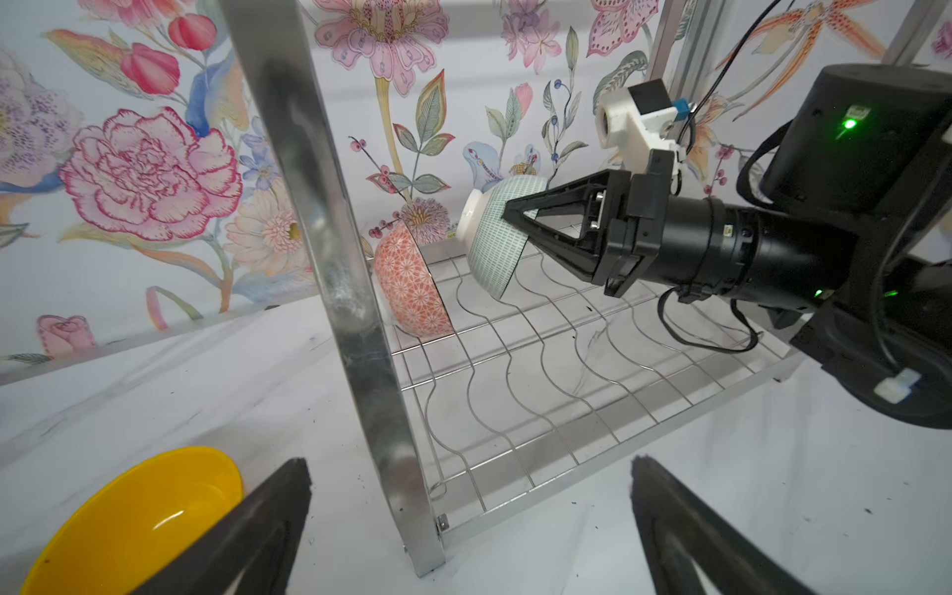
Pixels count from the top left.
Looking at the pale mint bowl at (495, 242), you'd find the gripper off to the left in this shot.
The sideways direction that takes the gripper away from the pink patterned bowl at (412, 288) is right.
